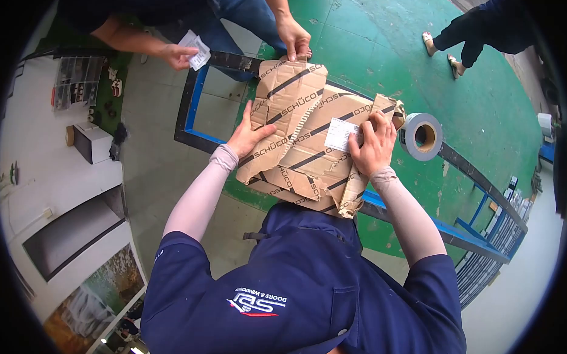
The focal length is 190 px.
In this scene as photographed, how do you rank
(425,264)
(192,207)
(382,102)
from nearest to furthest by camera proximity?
(425,264)
(192,207)
(382,102)

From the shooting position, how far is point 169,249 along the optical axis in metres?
0.258

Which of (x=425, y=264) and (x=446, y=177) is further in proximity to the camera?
(x=446, y=177)

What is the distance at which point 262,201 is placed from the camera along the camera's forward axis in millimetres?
1581

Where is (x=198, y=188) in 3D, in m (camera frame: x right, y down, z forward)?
(-0.181, 0.024, 0.367)

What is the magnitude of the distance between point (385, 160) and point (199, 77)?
63.7 centimetres

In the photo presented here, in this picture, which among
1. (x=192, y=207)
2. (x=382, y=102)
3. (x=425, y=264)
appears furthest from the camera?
(x=382, y=102)

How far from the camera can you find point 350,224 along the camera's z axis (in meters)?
0.513

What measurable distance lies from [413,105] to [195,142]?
1434 millimetres

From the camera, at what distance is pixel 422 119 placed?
0.403 metres

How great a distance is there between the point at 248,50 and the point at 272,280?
4.707 ft

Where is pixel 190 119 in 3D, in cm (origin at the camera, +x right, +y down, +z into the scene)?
(-34.6, -21.1, 60.6)

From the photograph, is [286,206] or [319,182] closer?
[319,182]

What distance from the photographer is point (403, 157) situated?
120.3 cm

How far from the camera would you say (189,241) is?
0.291 metres

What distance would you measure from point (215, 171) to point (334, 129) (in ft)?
0.984

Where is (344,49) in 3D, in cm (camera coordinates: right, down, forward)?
(42.9, -89.9, 103.5)

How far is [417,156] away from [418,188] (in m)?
1.091

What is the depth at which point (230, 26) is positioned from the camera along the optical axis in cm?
99.4

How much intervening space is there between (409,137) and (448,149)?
21.0 centimetres

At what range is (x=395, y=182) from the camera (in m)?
0.363

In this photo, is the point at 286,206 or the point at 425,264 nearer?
the point at 425,264

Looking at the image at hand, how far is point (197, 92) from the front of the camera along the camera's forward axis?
0.567m
